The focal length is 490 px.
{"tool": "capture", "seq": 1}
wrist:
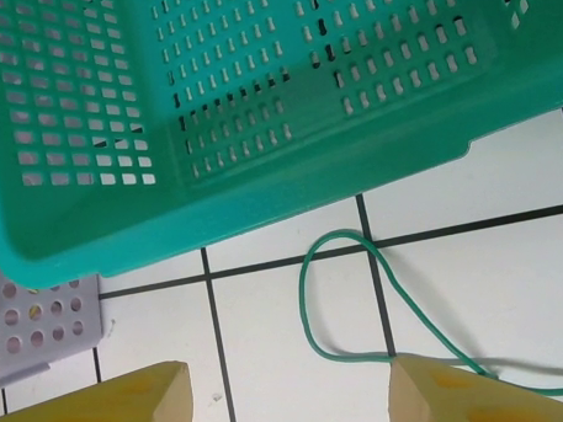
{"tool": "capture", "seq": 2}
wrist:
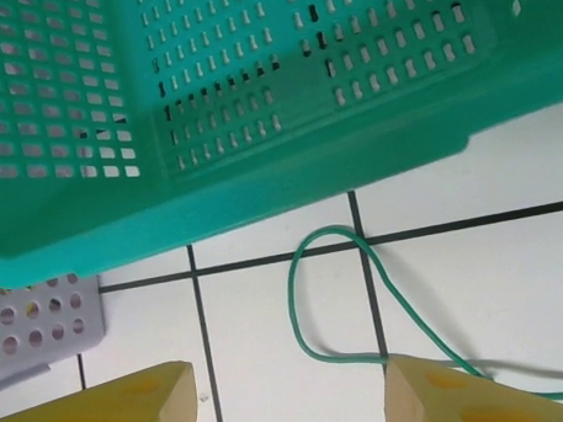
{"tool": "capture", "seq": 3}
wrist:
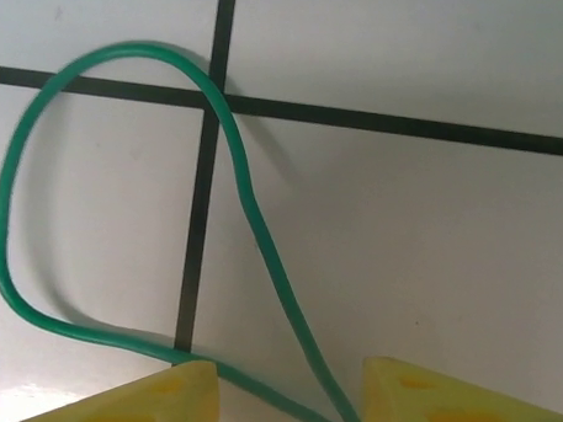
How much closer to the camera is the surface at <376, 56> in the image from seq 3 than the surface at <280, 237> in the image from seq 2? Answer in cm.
15.3 centimeters

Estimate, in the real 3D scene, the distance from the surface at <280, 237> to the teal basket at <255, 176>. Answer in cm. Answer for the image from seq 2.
11.5 centimeters

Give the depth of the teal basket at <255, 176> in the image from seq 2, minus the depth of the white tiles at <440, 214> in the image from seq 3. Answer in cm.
3.9 centimeters

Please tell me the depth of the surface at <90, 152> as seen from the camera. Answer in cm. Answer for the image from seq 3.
10.8 centimeters

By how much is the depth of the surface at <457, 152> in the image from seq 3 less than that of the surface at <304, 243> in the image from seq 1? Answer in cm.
15.9 centimeters

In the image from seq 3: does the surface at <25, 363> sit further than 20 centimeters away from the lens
no

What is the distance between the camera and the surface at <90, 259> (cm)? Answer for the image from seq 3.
10.9 centimeters

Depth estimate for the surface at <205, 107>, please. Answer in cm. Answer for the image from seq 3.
10.6 centimeters

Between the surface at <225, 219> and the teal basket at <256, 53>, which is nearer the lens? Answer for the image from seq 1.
the surface at <225, 219>

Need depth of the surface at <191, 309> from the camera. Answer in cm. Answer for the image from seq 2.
27.9 centimeters

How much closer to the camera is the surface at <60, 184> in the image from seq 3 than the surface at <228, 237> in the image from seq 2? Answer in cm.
16.1 centimeters

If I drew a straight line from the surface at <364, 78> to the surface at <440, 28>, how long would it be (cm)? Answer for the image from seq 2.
4.0 centimeters

